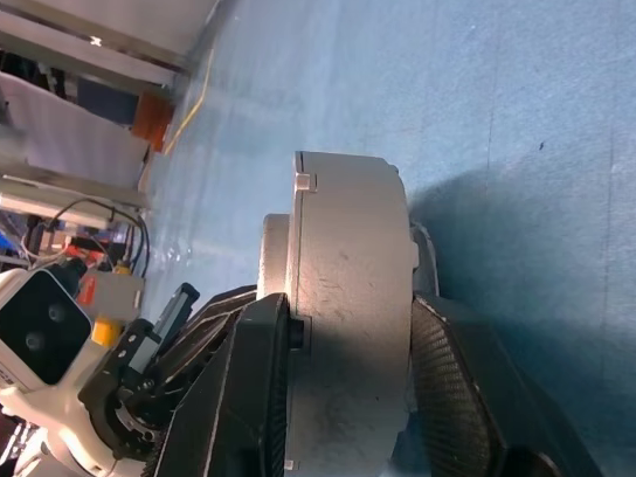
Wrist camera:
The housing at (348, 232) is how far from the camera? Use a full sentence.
The scene depth at the housing at (348, 232) is 101 mm.
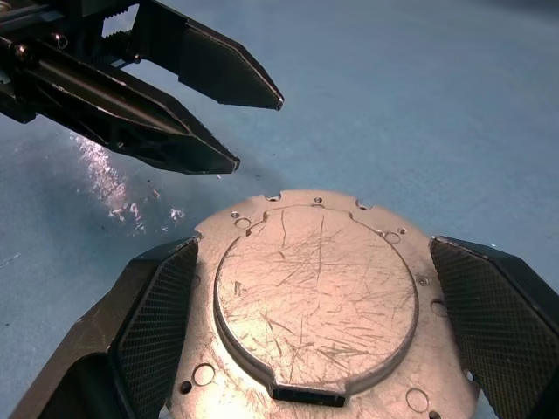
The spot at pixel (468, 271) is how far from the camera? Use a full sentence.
The scene depth at the spot at pixel (468, 271) is 81 mm.
